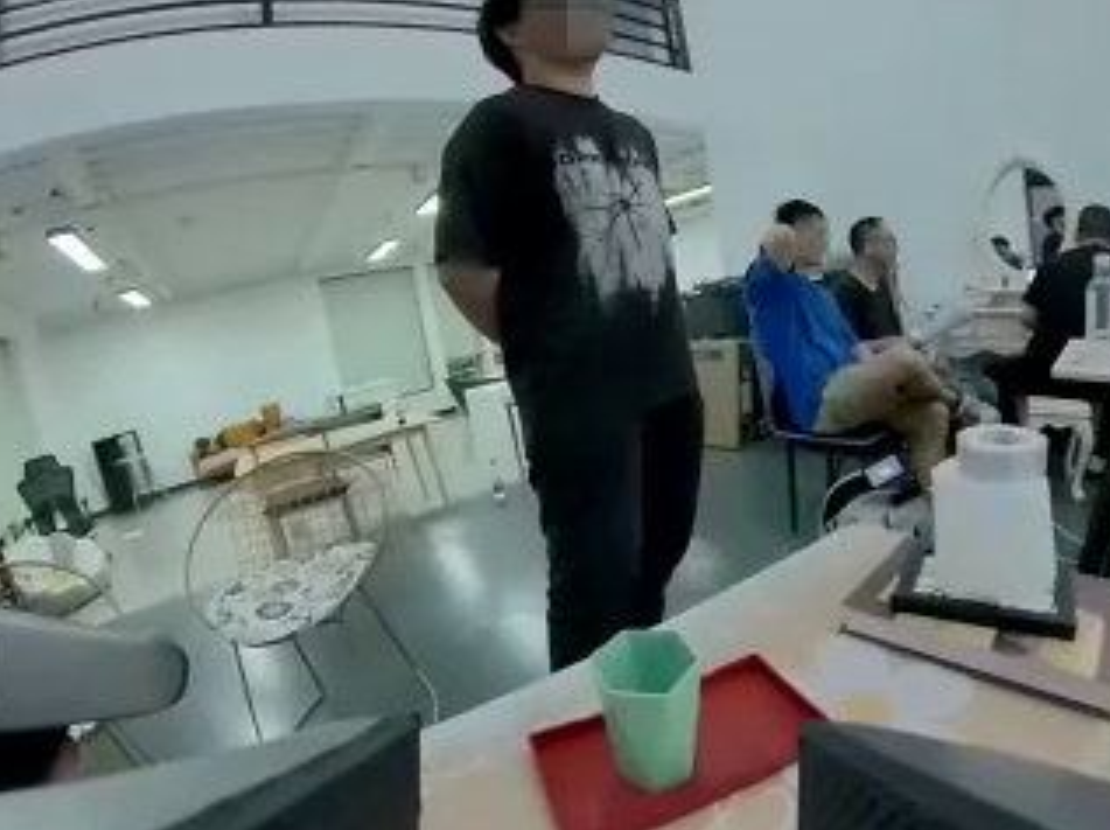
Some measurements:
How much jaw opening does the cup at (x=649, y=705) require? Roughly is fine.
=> About 5 centimetres.
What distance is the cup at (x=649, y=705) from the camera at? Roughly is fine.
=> I'd say 28 centimetres.
